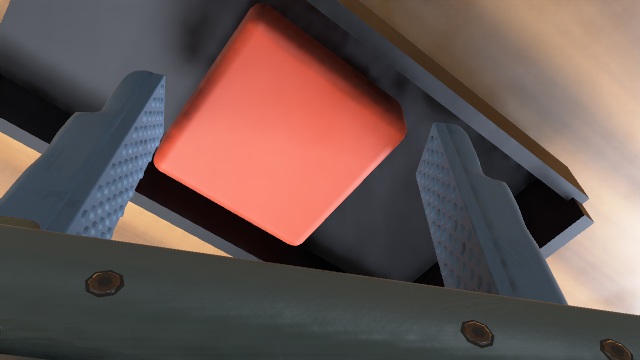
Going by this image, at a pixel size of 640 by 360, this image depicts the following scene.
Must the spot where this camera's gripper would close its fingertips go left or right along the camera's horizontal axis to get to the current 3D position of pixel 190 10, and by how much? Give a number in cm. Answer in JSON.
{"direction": "left", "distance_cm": 3.3}

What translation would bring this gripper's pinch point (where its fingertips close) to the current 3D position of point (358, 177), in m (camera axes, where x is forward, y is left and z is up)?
(0.012, -0.019, -0.015)

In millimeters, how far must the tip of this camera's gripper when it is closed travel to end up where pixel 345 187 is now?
28

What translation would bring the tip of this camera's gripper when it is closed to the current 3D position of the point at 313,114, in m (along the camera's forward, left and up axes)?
(-0.001, -0.005, 0.004)

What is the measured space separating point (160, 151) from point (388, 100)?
75mm

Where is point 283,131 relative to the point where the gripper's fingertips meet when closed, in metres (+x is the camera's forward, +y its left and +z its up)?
(0.002, 0.004, -0.001)

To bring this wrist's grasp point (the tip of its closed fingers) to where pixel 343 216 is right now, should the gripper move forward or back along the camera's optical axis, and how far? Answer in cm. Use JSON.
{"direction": "forward", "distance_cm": 4.8}

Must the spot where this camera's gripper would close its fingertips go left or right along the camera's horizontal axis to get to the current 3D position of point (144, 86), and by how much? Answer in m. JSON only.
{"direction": "left", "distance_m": 0.041}

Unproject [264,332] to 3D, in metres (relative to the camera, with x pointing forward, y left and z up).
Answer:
(0.067, 0.007, -0.019)

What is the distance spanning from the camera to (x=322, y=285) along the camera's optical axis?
7.6 centimetres

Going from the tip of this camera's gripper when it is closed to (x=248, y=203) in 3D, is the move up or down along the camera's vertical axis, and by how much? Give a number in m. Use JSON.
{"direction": "down", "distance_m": 0.024}

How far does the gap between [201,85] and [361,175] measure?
58mm

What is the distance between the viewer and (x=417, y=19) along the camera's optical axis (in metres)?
0.183

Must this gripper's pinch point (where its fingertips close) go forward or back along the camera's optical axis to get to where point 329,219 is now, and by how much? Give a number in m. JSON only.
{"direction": "forward", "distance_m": 0.049}

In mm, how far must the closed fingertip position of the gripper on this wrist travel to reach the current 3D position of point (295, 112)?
5

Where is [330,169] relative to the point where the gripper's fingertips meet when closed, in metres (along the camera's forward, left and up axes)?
(0.010, -0.010, -0.013)

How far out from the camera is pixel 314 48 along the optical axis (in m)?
0.161

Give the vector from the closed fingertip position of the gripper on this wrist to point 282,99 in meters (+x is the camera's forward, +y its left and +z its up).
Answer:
(-0.004, 0.004, 0.008)

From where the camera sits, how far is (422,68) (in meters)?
0.156

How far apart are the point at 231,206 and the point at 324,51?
0.060m
